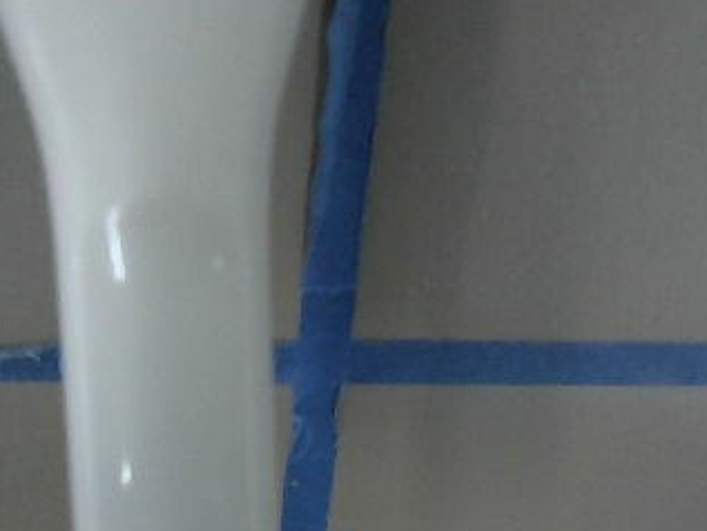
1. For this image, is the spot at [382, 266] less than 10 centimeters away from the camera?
Nope.
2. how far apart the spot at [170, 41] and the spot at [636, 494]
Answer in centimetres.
14.4 centimeters.
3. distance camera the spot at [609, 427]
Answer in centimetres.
20.8 centimeters.
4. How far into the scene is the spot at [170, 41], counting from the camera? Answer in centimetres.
12.4 centimeters.
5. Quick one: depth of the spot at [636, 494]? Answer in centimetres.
21.7 centimeters.
